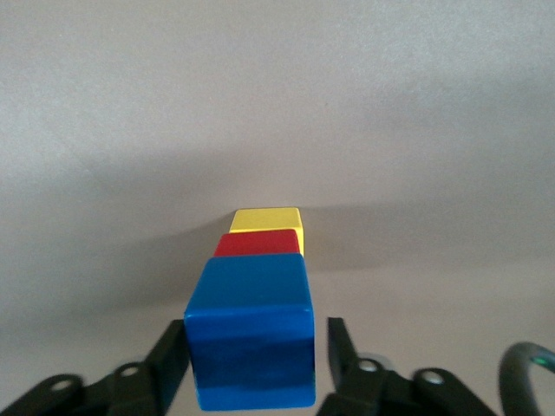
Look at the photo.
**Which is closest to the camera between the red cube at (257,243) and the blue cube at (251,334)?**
The blue cube

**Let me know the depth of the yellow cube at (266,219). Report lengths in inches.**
~9 in

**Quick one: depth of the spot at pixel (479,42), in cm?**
~23 cm

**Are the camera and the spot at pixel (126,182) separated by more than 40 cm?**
No

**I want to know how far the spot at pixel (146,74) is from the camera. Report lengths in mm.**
~237 mm

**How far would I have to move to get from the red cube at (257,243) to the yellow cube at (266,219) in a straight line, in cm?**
~4 cm

